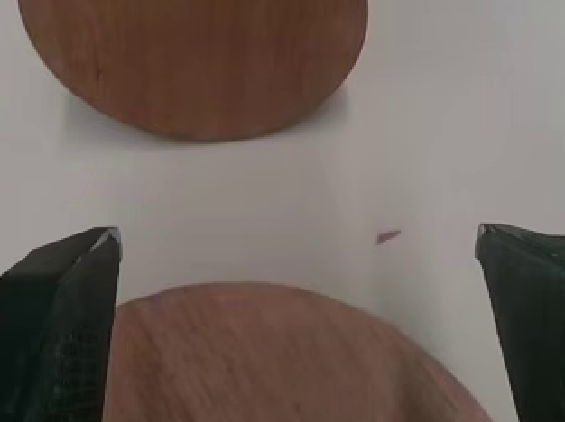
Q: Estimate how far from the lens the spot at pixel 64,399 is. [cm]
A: The depth is 7.3 cm.
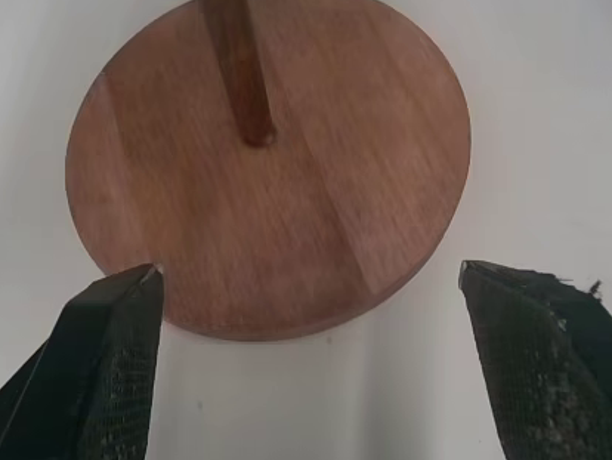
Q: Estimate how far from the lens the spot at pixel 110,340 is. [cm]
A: The depth is 7.2 cm.
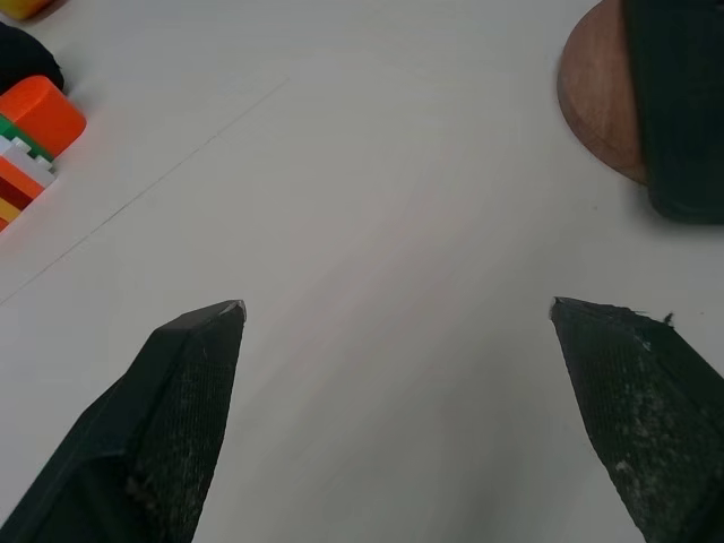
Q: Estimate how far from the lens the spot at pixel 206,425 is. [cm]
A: The depth is 7.7 cm.
